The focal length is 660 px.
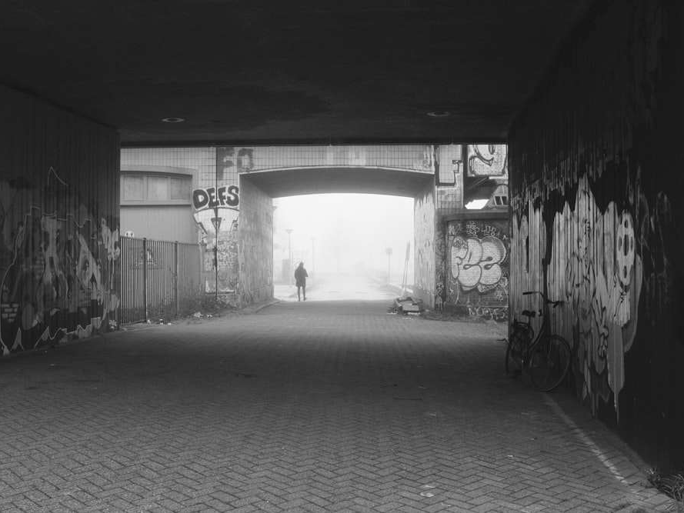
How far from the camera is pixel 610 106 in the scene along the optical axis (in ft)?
20.3

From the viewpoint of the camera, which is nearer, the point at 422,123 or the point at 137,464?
the point at 137,464

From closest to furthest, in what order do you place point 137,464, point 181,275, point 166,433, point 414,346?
1. point 137,464
2. point 166,433
3. point 414,346
4. point 181,275

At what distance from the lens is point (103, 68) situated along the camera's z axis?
9.76m

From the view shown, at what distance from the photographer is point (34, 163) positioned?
1126 cm

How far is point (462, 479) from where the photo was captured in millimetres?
4729

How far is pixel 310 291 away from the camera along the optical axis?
40057 mm

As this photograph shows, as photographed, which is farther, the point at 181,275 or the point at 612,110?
the point at 181,275

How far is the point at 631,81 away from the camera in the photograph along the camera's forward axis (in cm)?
559

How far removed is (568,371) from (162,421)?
184 inches

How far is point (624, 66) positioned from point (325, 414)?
4.31m

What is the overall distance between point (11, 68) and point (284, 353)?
6.08 metres

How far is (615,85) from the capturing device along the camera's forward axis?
238 inches

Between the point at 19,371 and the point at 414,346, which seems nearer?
the point at 19,371

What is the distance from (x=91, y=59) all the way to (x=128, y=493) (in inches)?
274

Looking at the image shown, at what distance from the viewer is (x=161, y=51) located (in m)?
8.97

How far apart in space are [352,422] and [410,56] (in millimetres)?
5255

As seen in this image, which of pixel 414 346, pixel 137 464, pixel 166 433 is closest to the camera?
pixel 137 464

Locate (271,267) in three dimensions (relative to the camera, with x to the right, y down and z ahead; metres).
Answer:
(-3.07, 0.47, 28.77)

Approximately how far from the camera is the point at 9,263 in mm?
10586

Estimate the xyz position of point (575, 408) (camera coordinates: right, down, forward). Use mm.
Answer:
(2535, 1648, 7218)

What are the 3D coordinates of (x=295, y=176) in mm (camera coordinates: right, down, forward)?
(-1661, -2832, 23464)

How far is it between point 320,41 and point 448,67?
2.13 m
